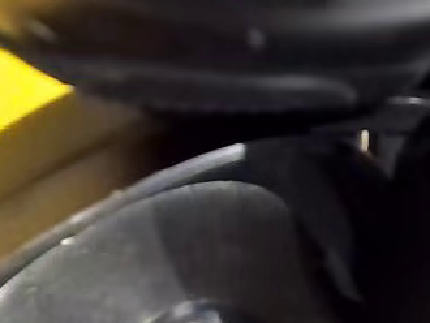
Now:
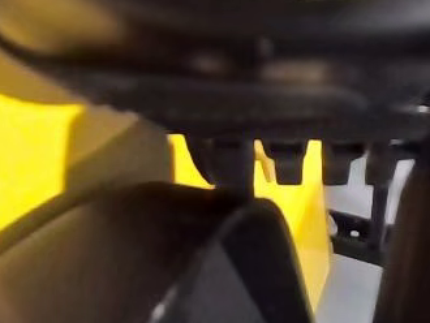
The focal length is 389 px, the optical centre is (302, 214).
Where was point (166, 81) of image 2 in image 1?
on the gripper
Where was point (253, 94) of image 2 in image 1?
on the gripper
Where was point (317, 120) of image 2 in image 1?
on the gripper
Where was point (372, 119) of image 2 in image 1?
on the gripper
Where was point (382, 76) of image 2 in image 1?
on the gripper
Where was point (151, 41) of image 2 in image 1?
on the gripper
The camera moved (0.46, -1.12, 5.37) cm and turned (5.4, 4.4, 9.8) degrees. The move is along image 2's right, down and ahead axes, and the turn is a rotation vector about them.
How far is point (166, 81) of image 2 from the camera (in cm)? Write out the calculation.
Same point in image 1: it moves with the camera, so can't triangulate
Depth ≈ 5.5 cm
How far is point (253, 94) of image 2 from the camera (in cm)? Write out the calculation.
Same point in image 1: it moves with the camera, so can't triangulate
Depth ≈ 5.5 cm
